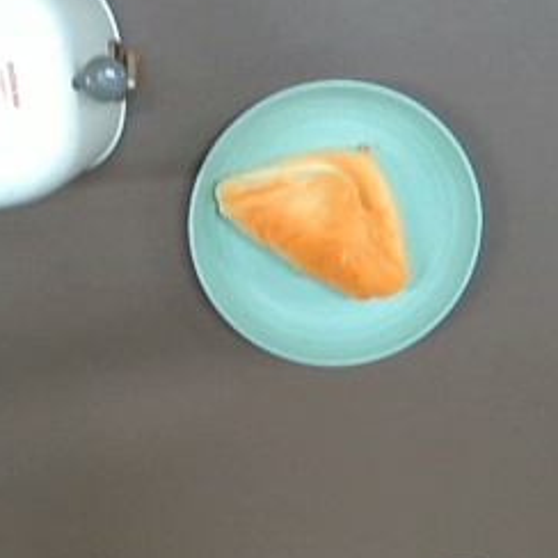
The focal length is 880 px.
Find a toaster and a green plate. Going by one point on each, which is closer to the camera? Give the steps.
Toaster: pixel (21, 113), depth: about 45.0 cm
Green plate: pixel (291, 314), depth: about 63.3 cm
Comparison: 45.0 < 63.3
Closer to the camera: toaster
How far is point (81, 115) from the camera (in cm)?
46.9
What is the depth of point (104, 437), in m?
0.673
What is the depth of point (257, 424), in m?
0.665
